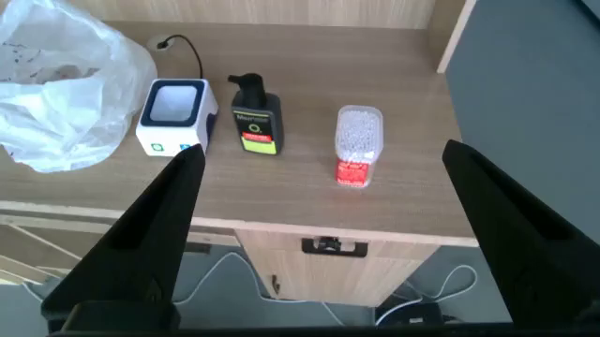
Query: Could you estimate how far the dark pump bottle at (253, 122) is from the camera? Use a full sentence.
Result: From where the picture was taken, the dark pump bottle at (253, 122) is about 16.5 in away.
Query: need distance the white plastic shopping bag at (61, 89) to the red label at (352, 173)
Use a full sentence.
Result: The distance of the white plastic shopping bag at (61, 89) from the red label at (352, 173) is about 15.0 in.
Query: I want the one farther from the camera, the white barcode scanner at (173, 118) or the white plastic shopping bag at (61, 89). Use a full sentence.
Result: Checking the white barcode scanner at (173, 118) against the white plastic shopping bag at (61, 89), the farther from the camera turns out to be the white barcode scanner.
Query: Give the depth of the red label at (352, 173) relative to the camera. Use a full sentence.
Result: The depth at the red label at (352, 173) is 16.3 in.
